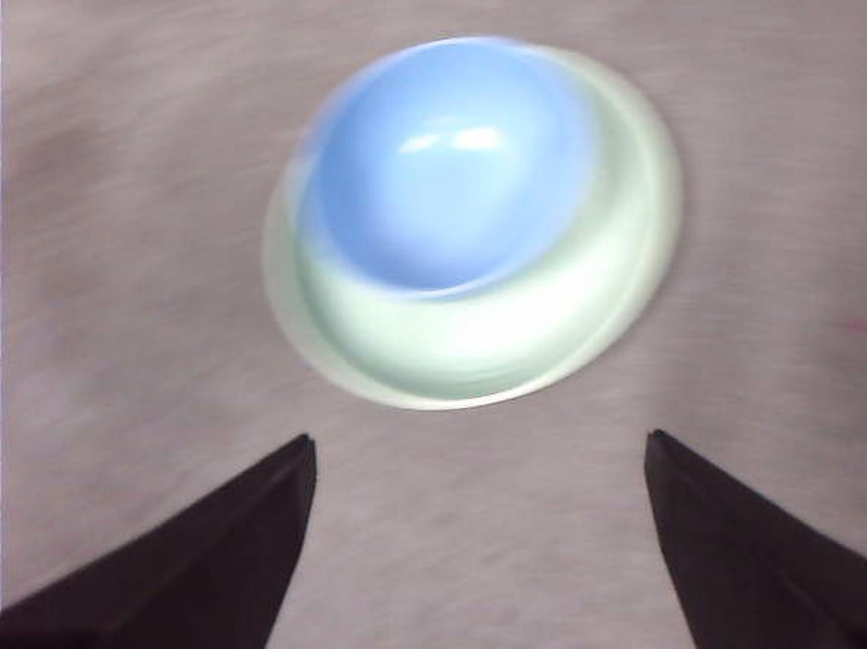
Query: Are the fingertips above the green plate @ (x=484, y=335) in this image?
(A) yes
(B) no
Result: B
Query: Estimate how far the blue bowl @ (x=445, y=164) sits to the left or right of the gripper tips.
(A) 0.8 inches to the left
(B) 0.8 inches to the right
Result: A
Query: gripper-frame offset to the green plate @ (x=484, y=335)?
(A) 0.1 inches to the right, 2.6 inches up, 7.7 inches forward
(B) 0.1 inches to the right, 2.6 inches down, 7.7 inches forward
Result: B
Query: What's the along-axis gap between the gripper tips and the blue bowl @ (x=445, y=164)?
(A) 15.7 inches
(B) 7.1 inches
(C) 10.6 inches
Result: C
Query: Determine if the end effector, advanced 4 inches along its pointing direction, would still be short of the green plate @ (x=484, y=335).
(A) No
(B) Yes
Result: B
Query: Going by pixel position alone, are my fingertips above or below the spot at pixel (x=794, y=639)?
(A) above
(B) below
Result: A
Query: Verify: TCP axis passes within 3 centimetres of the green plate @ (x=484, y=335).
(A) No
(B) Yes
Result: A
